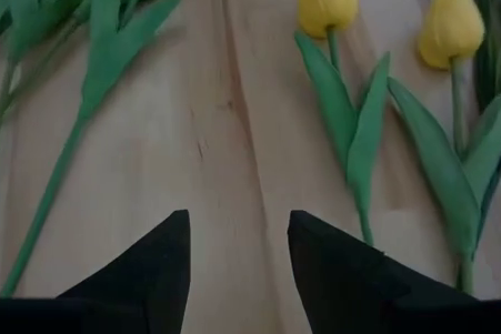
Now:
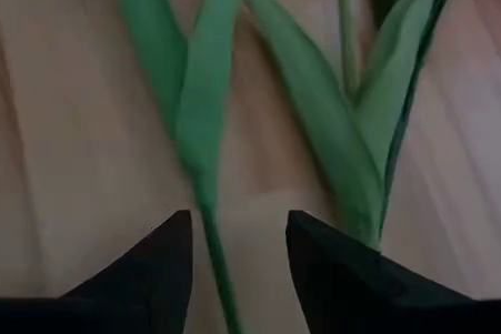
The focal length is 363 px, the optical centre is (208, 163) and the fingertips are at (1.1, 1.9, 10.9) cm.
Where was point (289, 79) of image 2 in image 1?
[417, 142]
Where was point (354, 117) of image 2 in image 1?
[462, 169]
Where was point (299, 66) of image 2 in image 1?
[425, 135]
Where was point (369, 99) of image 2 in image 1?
[473, 158]
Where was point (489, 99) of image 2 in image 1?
out of view
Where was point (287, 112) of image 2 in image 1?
[414, 162]
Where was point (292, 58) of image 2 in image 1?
[420, 127]
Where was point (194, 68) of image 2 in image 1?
[360, 133]
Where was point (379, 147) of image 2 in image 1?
[478, 188]
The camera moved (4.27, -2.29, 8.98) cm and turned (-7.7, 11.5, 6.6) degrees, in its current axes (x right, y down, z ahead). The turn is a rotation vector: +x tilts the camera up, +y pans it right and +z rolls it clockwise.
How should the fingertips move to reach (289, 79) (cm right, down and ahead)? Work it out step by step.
Same point in image 1: (417, 142)
Lens distortion: small
Without the rotation = (417, 142) rotated by (7.7, -11.5, -6.6) degrees = (326, 78)
Parallax in x = 326 - 289 = 37 px
Pixels from centre = 326 - 208 = 118 px
Depth = (focal length * move right - pixels from centre * move ahead) / parallax = (363 * 4.27 - 118 * 8.98) / 37 = (1550.01 - 1059.64) / 37 = 490.37 / 37 = 13.3 cm
Right of the camera = (x - centre x) * depth / focal length = (289 - 208) * 13.3 / 363 = 3.0 cm
Down from the camera = (y - centre y) * depth / focal length = (79 - 163) * 13.3 / 363 = -3.1 cm
Offset = (right, down, depth) - fingertips = (3.0, -3.1, 13.3) - (1.1, 1.9, 10.9) = (1.9, -5.0, 2.4) cm
Between the fingers? no
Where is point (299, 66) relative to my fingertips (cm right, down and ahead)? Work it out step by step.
Same point in image 1: (425, 135)
Lens distortion: small, but the shift is too small to rely on once the turn is undone
Depth by eye: about 12.9 cm
Right of the camera = (x - centre x) * depth / focal length = (299 - 208) * 12.9 / 363 = 3.2 cm
Down from the camera = (y - centre y) * depth / focal length = (66 - 163) * 12.9 / 363 = -3.4 cm
Offset = (right, down, depth) - fingertips = (3.2, -3.4, 12.9) - (1.1, 1.9, 10.9) = (2.1, -5.3, 2.0) cm
Between the fingers? no
